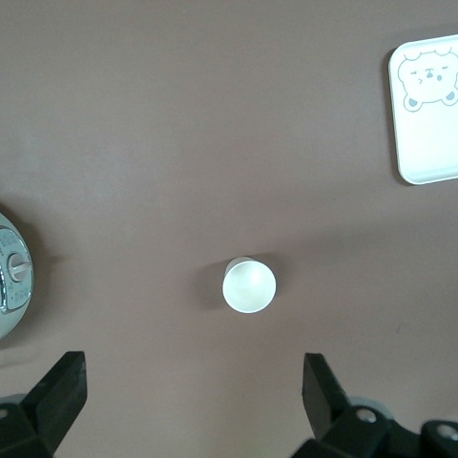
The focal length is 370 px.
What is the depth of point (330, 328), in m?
0.64
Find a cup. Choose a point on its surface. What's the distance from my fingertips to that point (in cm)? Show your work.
Where the fingertips would meet: at (194, 372), depth ≈ 16.4 cm
Cup: at (248, 284), depth ≈ 54.7 cm
Forward = object depth − fingertip depth = 54.7 − 16.4 = 38.3 cm
Right of the fingertips ≈ 5.6 cm
Down from the fingertips ≈ 1.4 cm
Total distance = √(forward² + right² + down²) = √(38.3² + 5.6² + 1.4²) = 38.7 cm
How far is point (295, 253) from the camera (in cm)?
61.7
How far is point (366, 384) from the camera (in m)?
0.66
